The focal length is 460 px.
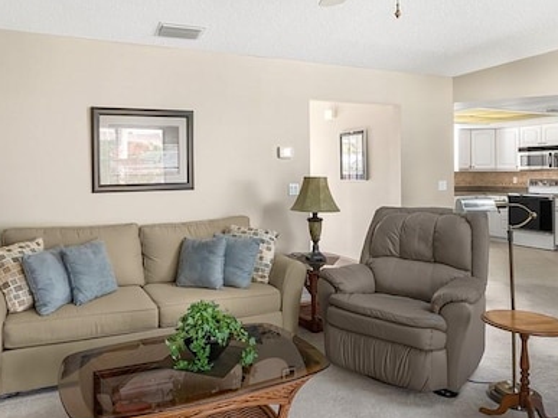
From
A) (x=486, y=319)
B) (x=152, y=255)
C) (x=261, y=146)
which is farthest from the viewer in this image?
(x=261, y=146)

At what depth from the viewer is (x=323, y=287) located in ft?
11.0

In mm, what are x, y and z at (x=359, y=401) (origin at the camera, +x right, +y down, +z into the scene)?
(467, 1136, 2853)

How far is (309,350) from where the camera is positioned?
252cm

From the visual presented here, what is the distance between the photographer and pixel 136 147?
3.91 meters

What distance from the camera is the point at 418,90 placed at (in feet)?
18.2

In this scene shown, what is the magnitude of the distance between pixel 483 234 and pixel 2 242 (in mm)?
3471

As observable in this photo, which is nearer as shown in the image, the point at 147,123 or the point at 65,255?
the point at 65,255

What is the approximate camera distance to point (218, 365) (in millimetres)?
2321

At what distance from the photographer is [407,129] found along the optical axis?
5531mm

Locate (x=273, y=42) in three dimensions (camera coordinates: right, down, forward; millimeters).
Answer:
(-59, -1515, 4048)

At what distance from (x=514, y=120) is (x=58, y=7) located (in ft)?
26.3

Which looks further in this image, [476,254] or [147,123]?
[147,123]

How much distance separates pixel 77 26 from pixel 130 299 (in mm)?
2140

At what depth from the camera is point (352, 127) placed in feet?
20.8

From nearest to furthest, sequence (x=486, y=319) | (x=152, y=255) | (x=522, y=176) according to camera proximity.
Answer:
(x=486, y=319), (x=152, y=255), (x=522, y=176)

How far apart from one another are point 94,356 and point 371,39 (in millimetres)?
3404

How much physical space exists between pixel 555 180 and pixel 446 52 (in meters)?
4.78

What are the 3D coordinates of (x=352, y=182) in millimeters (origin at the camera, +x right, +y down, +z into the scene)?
(990, -382, 6379)

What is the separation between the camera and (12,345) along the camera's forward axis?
268cm

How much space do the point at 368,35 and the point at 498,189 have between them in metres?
6.07

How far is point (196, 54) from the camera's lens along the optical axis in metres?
4.14

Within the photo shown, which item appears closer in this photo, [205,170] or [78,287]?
[78,287]
